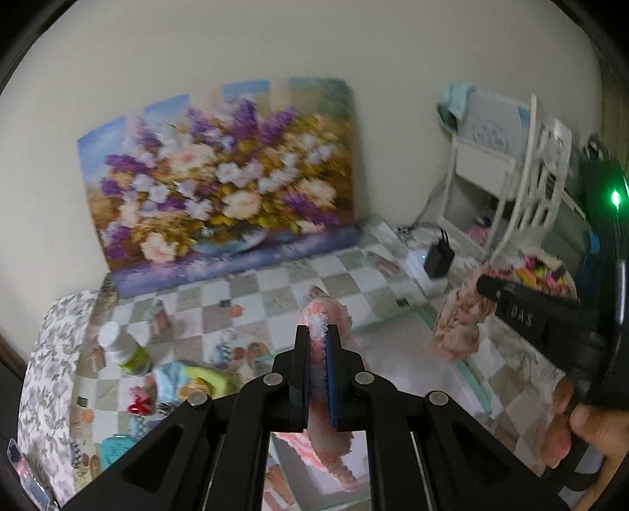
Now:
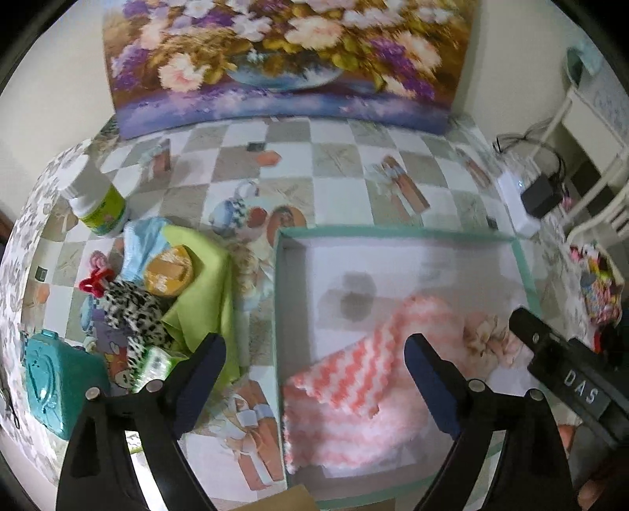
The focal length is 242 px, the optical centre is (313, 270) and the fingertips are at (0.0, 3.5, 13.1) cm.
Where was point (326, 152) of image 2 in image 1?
[271, 297]
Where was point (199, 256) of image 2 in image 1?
[211, 382]
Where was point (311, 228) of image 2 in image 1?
[273, 353]
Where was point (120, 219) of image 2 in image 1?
[146, 364]
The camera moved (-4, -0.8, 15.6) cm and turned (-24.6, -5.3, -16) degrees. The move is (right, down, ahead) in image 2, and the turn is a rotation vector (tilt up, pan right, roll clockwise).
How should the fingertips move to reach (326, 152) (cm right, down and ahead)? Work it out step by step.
Same point in image 1: (271, 297)
Lens distortion: too large to triangulate
Estimated depth ≈ 29.0 cm
Right of the camera ≈ 1.7 cm
Down from the camera ≈ -15.5 cm
Offset = (right, down, depth) − fingertips = (1.7, -15.5, 29.0) − (0.0, 3.5, 13.1) = (1.7, -19.0, 15.9) cm
Would closing now pinch that exact spot? no
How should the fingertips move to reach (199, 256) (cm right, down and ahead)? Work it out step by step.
Same point in image 1: (211, 382)
Lens distortion: too large to triangulate
Estimated depth ≈ 20.2 cm
Right of the camera ≈ -10.3 cm
Down from the camera ≈ -1.3 cm
Offset = (right, down, depth) − fingertips = (-10.3, -1.3, 20.2) − (0.0, 3.5, 13.1) = (-10.3, -4.8, 7.1) cm
Would closing now pinch that exact spot? no
